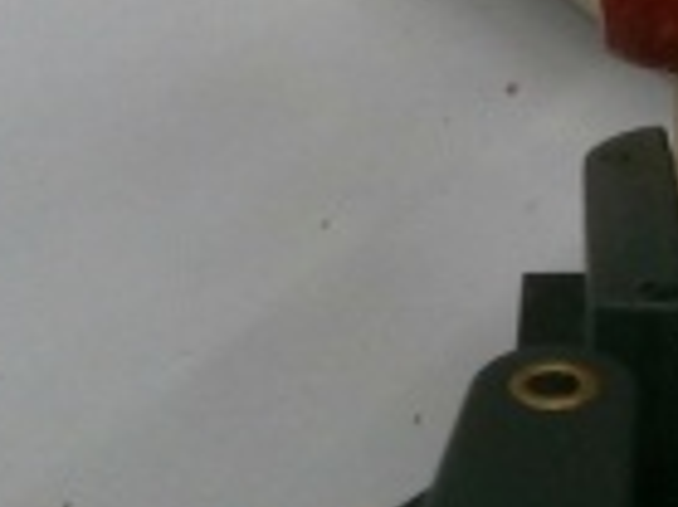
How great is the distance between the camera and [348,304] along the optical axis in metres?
0.138

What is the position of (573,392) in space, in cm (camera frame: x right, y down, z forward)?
(1.6, 0.9, 7.1)

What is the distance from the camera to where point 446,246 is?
0.140 metres

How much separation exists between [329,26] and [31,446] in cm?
6.9

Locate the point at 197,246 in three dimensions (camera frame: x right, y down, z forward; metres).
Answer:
(-0.017, -0.001, 0.145)

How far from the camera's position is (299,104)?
15.3 cm

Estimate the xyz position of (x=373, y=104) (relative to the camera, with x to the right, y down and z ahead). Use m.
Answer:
(0.005, -0.021, 0.152)

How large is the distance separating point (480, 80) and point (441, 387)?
1.84 inches

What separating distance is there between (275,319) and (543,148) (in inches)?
1.69

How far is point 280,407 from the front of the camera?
13.3cm

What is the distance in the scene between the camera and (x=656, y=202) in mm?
85

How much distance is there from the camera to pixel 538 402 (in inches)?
2.70

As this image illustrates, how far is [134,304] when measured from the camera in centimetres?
14.2

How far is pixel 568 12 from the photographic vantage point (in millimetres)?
156

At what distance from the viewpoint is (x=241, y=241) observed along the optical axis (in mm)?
144

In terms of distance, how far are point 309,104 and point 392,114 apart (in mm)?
12

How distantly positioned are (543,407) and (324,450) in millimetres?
65
